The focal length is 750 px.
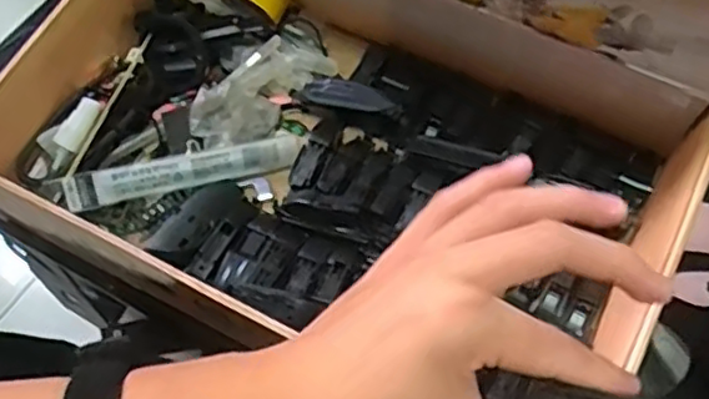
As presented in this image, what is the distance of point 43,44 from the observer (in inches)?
20.08

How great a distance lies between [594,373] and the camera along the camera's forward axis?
0.888 ft

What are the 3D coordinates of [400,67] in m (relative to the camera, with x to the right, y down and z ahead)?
(0.036, -0.103, 0.587)

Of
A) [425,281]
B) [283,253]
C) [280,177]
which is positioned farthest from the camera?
[280,177]

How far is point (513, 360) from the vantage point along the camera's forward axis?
25.6 centimetres

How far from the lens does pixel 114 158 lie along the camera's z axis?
0.542 metres

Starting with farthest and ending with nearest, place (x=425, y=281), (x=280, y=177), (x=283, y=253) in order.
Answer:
1. (x=280, y=177)
2. (x=283, y=253)
3. (x=425, y=281)

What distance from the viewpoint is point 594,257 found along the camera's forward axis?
0.273 m

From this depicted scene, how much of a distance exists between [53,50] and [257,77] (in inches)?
5.76

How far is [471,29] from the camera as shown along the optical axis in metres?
0.561

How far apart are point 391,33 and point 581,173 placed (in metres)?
0.175

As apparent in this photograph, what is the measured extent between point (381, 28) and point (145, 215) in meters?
0.223

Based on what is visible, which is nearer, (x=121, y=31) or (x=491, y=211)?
(x=491, y=211)

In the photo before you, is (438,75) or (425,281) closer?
(425,281)

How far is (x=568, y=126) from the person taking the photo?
544mm

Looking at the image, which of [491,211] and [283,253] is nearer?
[491,211]

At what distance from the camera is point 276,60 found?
57.9 centimetres

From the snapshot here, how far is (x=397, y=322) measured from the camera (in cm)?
25.8

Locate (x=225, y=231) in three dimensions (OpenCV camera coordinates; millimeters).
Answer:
(-88, 22, 514)

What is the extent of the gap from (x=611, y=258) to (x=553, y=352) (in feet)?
0.136

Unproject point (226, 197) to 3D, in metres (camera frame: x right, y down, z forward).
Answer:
(-0.089, -0.001, 0.526)

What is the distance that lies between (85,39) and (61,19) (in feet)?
0.088

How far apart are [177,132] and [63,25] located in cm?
10.6
